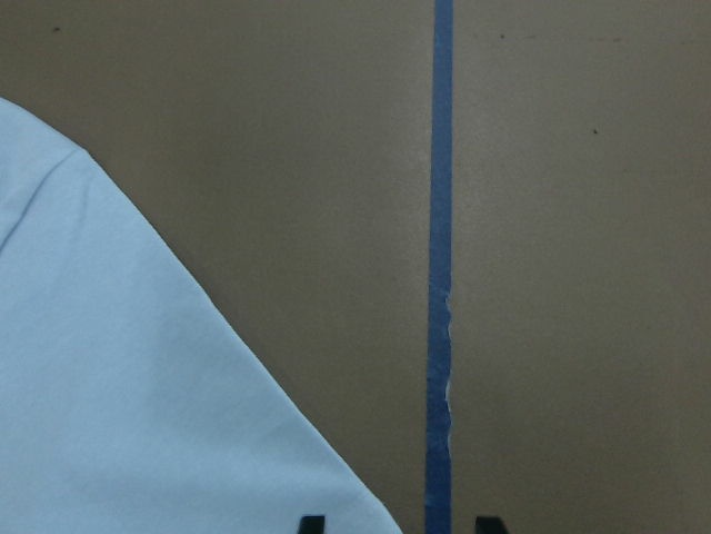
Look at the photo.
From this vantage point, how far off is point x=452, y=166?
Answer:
Approx. 25.1 cm.
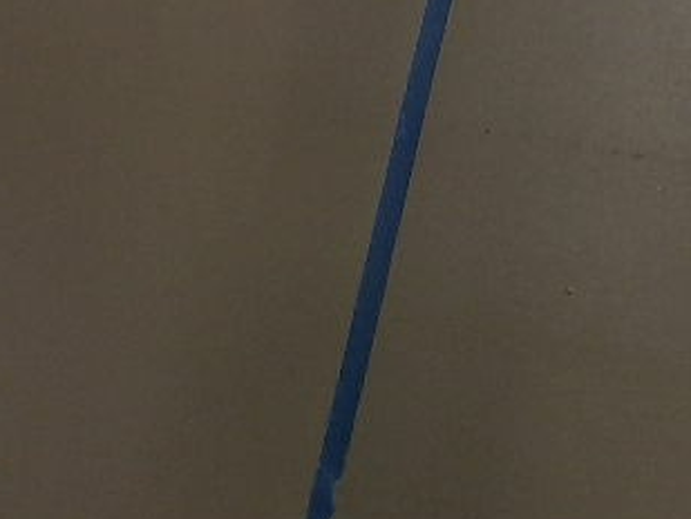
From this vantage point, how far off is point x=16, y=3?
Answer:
Approx. 45.7 cm.
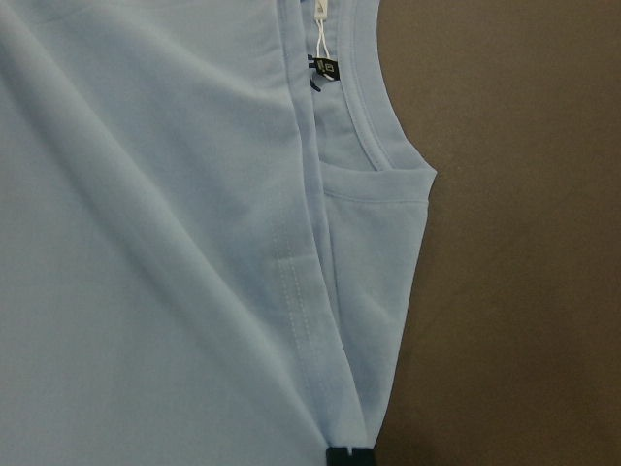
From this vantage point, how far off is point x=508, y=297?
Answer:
Approx. 20.7 cm.
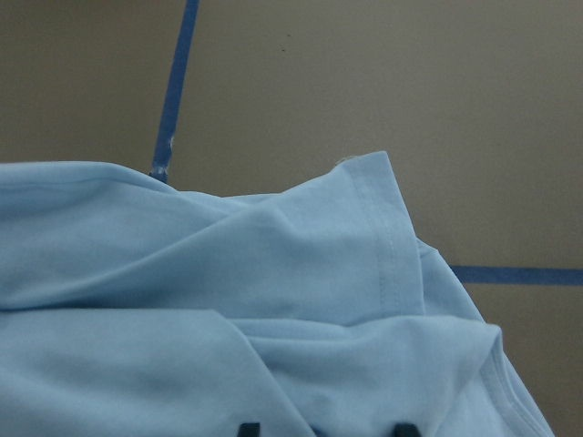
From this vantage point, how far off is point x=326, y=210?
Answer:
Approx. 21.7 cm.
